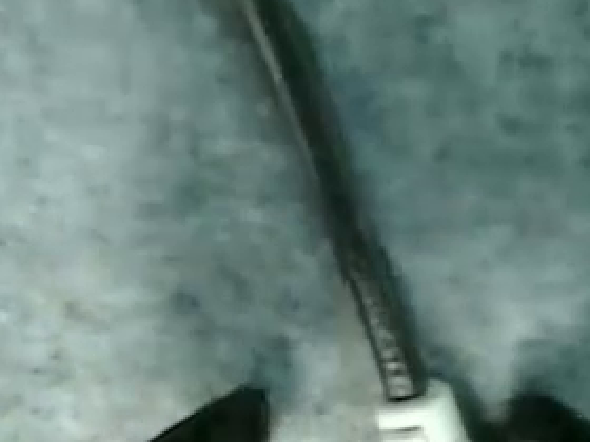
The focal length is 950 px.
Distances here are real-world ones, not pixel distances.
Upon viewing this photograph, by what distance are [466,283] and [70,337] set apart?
4.6cm

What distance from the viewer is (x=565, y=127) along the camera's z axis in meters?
0.100

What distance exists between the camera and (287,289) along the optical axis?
110 millimetres

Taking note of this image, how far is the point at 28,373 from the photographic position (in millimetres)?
114

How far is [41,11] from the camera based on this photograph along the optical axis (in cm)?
9.7

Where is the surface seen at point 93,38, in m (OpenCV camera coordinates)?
(-0.020, -0.018, 0.098)

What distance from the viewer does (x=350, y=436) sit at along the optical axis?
0.118 metres

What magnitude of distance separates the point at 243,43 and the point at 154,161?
0.053ft

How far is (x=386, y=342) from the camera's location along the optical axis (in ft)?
0.359

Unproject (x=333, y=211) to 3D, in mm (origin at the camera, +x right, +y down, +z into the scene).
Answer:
(4, -1, 103)

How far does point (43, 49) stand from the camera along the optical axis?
9.8cm

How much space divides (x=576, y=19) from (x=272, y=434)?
61 mm

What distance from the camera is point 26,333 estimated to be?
0.366 feet

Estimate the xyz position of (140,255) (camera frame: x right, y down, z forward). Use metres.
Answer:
(-0.017, 0.004, 0.107)

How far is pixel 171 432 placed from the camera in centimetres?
11.1

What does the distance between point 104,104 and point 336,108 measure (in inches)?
0.95

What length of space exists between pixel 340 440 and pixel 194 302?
27 mm

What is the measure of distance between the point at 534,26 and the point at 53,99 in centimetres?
5.0
